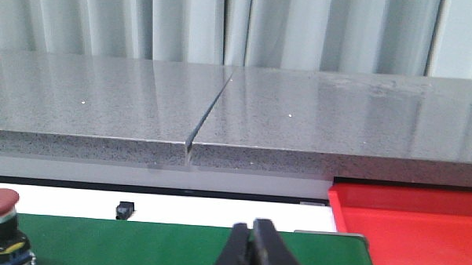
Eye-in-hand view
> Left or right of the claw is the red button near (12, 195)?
left
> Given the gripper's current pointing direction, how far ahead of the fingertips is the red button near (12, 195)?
around 189mm
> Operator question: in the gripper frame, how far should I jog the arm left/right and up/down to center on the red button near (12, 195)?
200mm to the left and 82mm down
